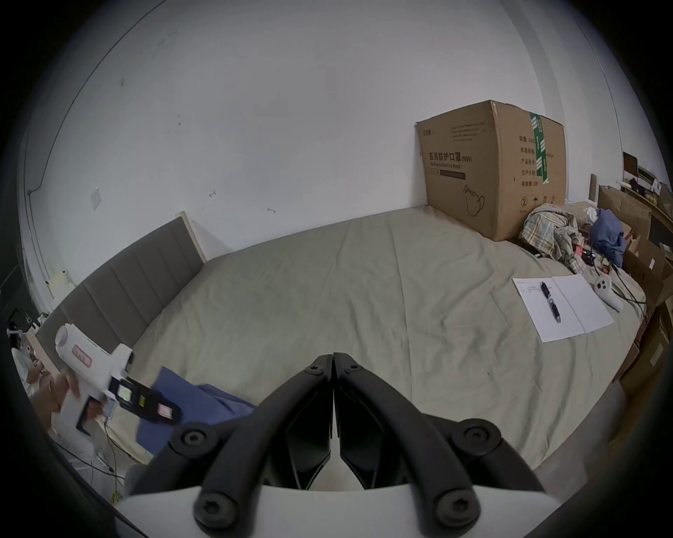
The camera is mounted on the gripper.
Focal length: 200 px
<question>Point (315, 225) vs point (293, 288), which is nearer the lens?</question>
<answer>Point (293, 288).</answer>
<question>Distance of point (327, 253) from the lens?</question>
<answer>77.7 cm.</answer>
<question>How far is point (352, 249) from me, looking through this camera?</question>
<answer>75.0 cm.</answer>
<question>How do point (168, 348) and point (213, 287) compare, which is closer to the camera?</question>
<answer>Point (168, 348).</answer>
<question>How far into the scene is point (334, 213), counting from the camera?</question>
<answer>111.6 cm.</answer>
<question>If I drew a straight line from point (293, 288) to point (315, 225), how long would it be?</question>
<answer>62.3 cm.</answer>
